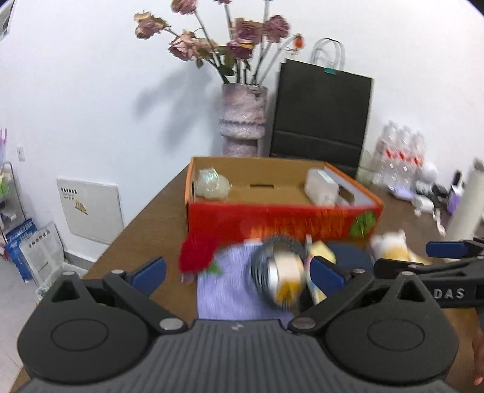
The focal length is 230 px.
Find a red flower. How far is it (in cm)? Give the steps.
Pixel: (197, 257)
Opposite edges: (196, 274), (200, 237)
Size in the image = √((200 − 196)² + (274 − 237)²) = 37 px
Physical size ≈ 4.4 cm
Depth = focal length × physical size / size in the image = 230 × 4.4 / 37 = 27.4 cm
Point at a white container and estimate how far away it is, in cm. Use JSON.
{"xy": [322, 187], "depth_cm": 43.3}
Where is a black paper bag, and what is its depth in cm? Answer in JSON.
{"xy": [320, 121], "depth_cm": 54.1}
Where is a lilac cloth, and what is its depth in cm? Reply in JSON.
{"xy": [230, 290], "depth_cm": 23.6}
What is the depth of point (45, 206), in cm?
95.2
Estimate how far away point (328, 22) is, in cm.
48.3
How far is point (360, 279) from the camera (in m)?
0.083
